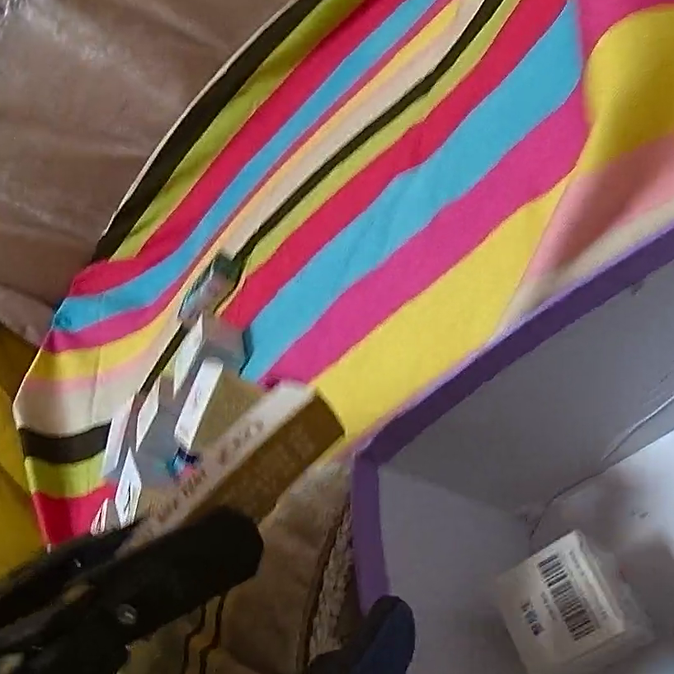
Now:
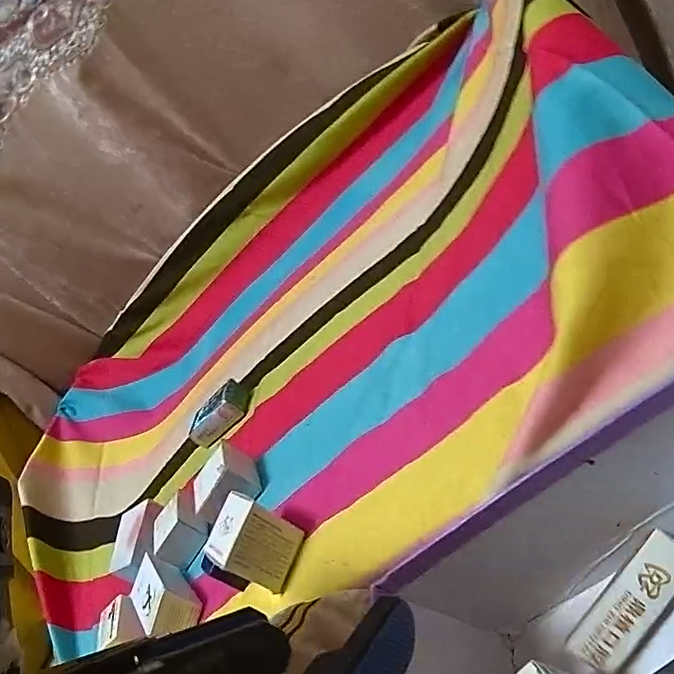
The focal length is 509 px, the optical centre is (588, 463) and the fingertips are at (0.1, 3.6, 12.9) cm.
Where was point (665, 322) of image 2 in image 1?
out of view
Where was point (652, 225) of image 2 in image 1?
out of view
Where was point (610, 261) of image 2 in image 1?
[661, 51]
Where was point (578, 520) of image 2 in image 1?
[618, 365]
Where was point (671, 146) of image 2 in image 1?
out of view
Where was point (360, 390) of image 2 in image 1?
[355, 236]
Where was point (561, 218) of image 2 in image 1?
[597, 7]
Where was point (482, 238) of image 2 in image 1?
[500, 63]
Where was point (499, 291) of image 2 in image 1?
[520, 108]
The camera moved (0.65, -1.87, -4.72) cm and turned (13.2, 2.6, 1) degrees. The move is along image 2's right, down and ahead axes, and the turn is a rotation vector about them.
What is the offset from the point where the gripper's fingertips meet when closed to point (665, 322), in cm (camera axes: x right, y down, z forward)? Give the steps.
In image 1: out of view, so can't triangulate
Depth: about 20.5 cm
Right of the camera: about 3.2 cm
Down from the camera: about -5.9 cm
Offset = (right, down, depth) - fingertips = (3.2, -5.9, 20.5) - (0.1, 3.6, 12.9) = (3.1, -9.5, 7.6) cm
If I closed now, would that point be between the fingertips? no
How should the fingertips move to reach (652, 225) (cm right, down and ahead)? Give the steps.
In image 1: out of view, so can't triangulate
Depth: about 20.6 cm
Right of the camera: about 2.8 cm
Down from the camera: about -10.5 cm
Offset = (right, down, depth) - fingertips = (2.8, -10.5, 20.6) - (0.1, 3.6, 12.9) = (2.7, -14.1, 7.7) cm
If I closed now, would that point be between the fingertips? no
